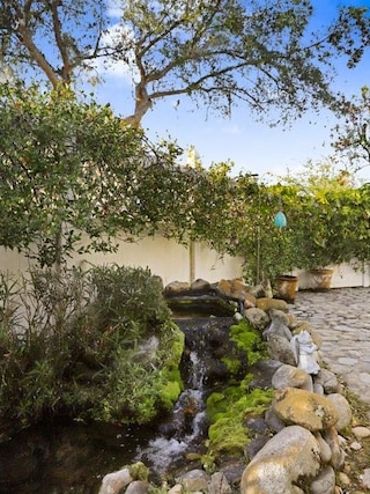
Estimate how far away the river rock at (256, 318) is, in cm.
460.2
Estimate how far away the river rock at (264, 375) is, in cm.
362.1
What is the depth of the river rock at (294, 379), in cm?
311.9
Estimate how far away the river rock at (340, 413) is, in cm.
287.7
